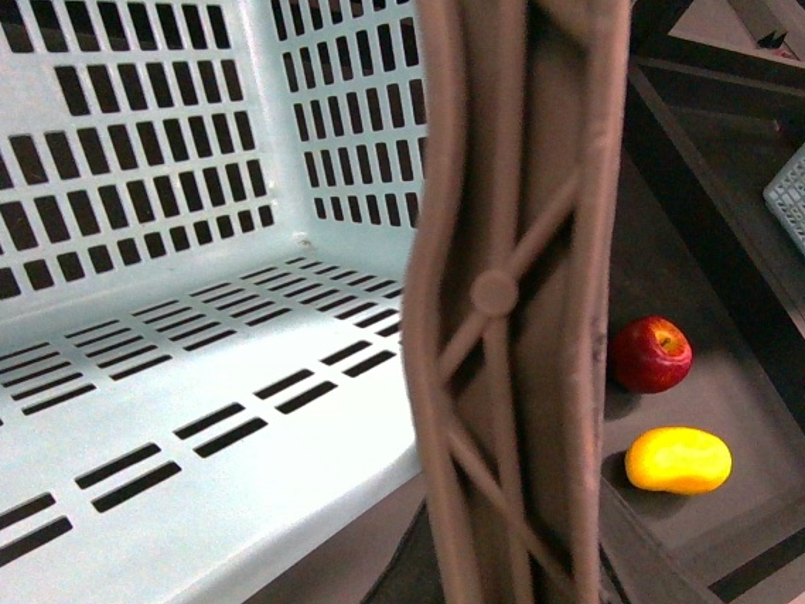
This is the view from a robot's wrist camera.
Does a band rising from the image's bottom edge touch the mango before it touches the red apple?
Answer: yes
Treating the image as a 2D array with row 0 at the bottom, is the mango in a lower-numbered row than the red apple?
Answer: yes
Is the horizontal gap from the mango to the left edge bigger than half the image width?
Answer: yes
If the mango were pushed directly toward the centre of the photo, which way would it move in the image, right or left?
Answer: left
